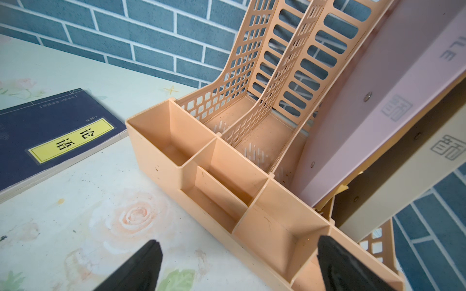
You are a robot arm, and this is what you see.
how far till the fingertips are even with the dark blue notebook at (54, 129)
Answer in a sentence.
Projected onto the approach axis, the distance from the fingertips to the dark blue notebook at (54, 129) comes to 0.159 metres.
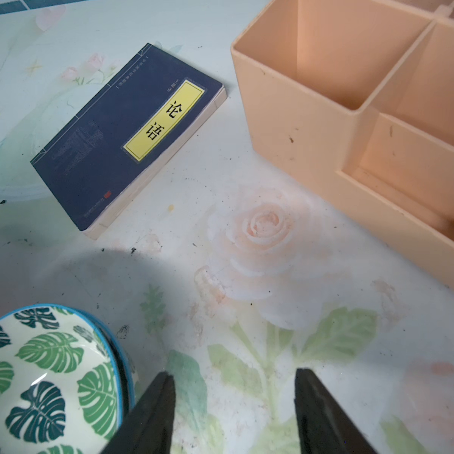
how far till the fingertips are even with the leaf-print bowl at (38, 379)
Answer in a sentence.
Projected onto the approach axis, the distance from the fingertips to the leaf-print bowl at (38, 379) comes to 0.056 metres.
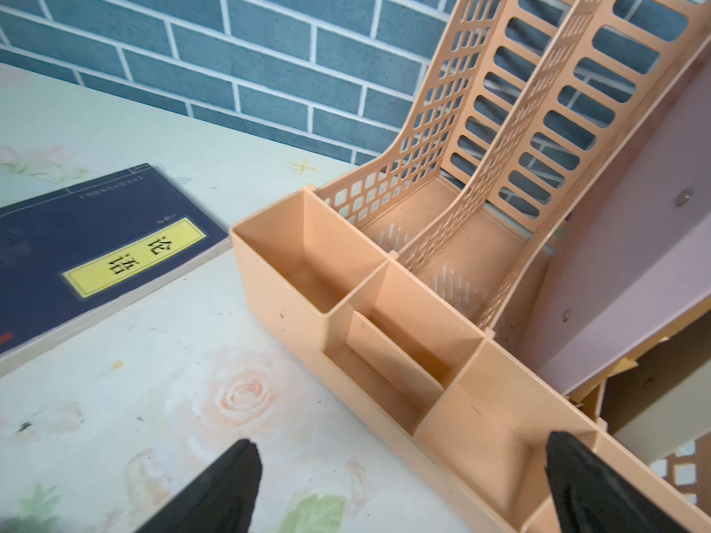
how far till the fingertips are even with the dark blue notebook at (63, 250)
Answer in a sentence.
Projected onto the approach axis, the distance from the fingertips to the dark blue notebook at (63, 250) comes to 0.152 metres.
